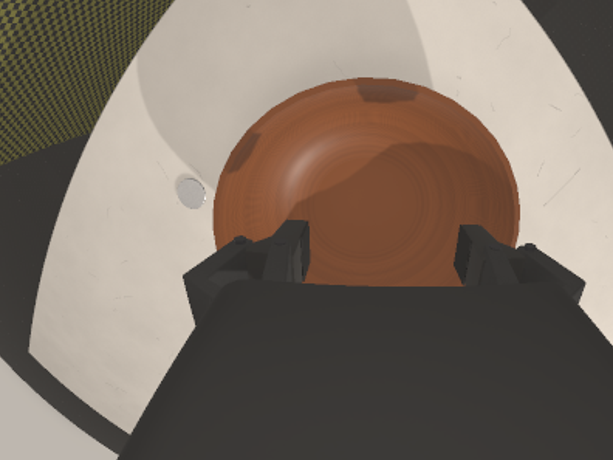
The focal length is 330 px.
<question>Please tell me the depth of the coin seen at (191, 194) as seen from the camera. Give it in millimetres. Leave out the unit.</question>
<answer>210</answer>
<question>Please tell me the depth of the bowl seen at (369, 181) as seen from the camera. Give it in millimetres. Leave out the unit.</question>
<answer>188</answer>
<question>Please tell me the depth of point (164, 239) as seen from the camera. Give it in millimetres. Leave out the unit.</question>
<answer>232</answer>
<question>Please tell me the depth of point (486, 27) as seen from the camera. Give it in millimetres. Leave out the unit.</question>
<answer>141</answer>
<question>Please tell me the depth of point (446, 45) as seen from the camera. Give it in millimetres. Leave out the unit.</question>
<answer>151</answer>
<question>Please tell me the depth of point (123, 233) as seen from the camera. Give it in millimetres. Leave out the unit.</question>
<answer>236</answer>
